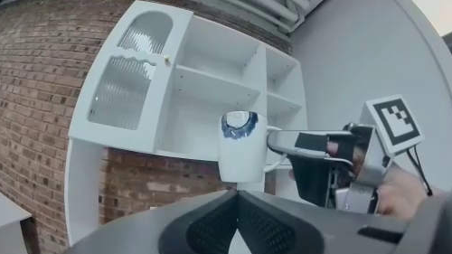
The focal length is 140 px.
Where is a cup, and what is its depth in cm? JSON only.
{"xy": [240, 146], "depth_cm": 17.9}
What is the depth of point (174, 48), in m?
0.459
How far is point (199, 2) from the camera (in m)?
0.988
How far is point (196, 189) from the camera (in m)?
0.691
